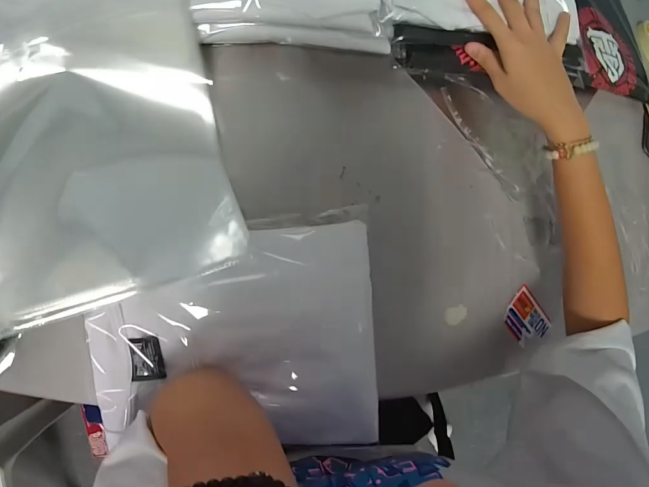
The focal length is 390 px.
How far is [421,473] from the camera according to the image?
0.268 meters

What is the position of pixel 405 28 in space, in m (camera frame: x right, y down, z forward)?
(0.080, -0.202, 0.327)

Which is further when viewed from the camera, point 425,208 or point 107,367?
point 425,208

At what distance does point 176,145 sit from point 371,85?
20.0cm

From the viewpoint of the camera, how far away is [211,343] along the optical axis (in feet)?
1.030

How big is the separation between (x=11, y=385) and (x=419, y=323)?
1.420 feet

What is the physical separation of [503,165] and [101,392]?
46.6 centimetres

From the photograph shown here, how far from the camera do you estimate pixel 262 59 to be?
1.160ft

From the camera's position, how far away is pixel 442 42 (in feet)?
1.092

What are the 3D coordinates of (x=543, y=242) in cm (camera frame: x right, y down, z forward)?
(25.1, 0.2, 39.9)

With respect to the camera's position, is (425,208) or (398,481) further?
(425,208)

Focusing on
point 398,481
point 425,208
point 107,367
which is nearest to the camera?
point 398,481

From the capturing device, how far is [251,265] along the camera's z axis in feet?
1.074

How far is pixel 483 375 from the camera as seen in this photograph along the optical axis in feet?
1.291

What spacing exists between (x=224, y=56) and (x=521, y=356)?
454mm

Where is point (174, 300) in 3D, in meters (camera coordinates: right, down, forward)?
(-0.125, 0.049, 0.311)

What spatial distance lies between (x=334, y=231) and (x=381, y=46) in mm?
178

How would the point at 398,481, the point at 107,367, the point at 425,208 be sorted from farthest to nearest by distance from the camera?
the point at 425,208, the point at 107,367, the point at 398,481

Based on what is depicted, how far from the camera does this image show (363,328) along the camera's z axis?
0.346 meters

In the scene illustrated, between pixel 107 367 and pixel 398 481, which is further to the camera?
pixel 107 367

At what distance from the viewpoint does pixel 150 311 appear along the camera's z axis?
30.6cm

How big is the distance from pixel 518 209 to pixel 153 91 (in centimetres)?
38.8

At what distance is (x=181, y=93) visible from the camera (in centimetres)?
30.7
